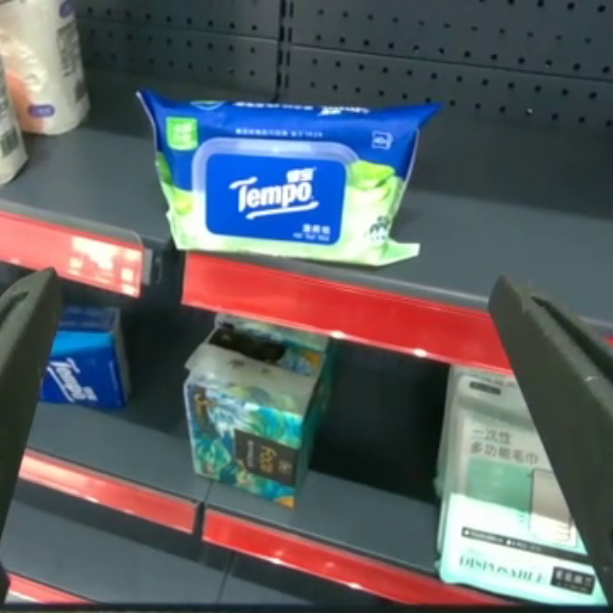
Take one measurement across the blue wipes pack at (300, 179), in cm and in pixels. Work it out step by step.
Actual span ~ 17.2 cm
Endpoints: (158, 173), (403, 185)
Span in the image = sqrt((403 - 158)**2 + (185 - 173)**2) = 245 px
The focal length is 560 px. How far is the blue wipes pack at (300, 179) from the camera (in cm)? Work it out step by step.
Depth = focal length * actual span / span in the image = 560 * 17.2 / 245 = 39.3 cm
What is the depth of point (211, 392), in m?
0.584
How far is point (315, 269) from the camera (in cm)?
39.6
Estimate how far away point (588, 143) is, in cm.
54.0
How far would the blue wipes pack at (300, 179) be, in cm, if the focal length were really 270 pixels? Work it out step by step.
Depth = focal length * actual span / span in the image = 270 * 17.2 / 245 = 19.0 cm
